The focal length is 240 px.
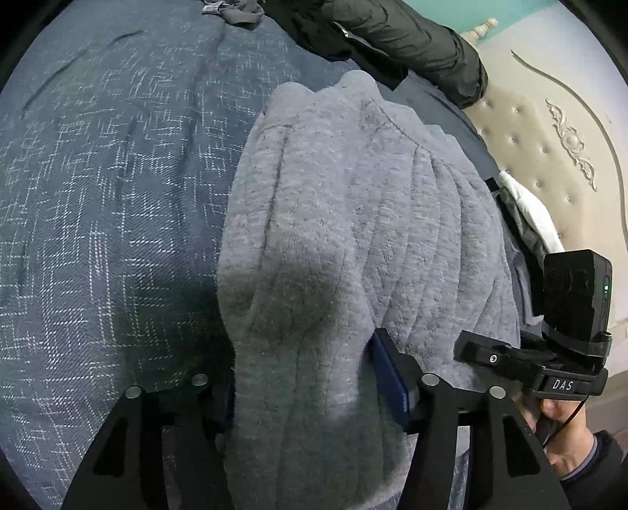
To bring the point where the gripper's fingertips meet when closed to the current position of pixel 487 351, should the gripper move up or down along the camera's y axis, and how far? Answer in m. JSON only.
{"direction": "down", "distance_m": 0.028}

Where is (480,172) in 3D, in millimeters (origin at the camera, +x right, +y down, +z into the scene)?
(451, -250, 508)

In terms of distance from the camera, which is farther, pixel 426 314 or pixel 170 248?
pixel 426 314

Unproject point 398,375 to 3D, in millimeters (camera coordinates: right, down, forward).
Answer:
(31, 42, 80)

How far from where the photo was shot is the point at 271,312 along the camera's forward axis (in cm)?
9.1

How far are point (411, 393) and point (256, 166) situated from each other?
109mm

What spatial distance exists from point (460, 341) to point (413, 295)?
0.181 ft

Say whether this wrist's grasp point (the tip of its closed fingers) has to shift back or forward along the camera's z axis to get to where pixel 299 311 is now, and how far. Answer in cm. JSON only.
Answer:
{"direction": "back", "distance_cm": 3.6}

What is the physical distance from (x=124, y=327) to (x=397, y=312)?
13.5 centimetres

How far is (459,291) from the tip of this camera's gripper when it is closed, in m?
0.105

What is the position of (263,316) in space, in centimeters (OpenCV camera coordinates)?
(-2.0, 2.1, 9.1)

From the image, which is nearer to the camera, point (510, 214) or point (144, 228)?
point (144, 228)

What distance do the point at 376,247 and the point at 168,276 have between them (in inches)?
4.14

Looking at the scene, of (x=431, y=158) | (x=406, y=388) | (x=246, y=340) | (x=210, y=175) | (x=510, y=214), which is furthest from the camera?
(x=510, y=214)

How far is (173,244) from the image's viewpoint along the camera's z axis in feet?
0.320

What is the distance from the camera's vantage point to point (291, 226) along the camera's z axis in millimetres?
92

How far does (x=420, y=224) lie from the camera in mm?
138

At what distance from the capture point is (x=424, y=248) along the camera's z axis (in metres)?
0.137

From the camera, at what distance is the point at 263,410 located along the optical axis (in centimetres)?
8.0

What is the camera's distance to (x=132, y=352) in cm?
7.3

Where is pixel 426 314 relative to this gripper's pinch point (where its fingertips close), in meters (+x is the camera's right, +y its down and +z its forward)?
(0.067, -0.004, 0.002)

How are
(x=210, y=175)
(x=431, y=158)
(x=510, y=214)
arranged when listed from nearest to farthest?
(x=210, y=175) < (x=431, y=158) < (x=510, y=214)

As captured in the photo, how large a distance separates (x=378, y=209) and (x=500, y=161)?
0.913 meters

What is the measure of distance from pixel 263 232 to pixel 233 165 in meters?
0.065

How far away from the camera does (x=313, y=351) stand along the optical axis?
9.6cm

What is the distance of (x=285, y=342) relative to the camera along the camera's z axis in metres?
0.095

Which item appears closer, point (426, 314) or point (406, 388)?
point (406, 388)
